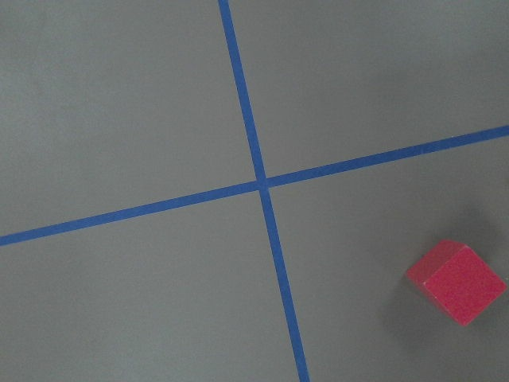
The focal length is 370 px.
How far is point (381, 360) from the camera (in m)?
0.358
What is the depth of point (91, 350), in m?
0.379
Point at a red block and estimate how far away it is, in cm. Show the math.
Pixel: (451, 274)
Edges: (434, 303), (479, 257)
Size in the image = sqrt((479 - 434)^2 + (303 - 257)^2) = 64 px
True size ≈ 5.2 cm
Depth = focal length * true size / size in the image = 370 * 5.2 / 64 = 30.1 cm
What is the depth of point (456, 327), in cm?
35.4
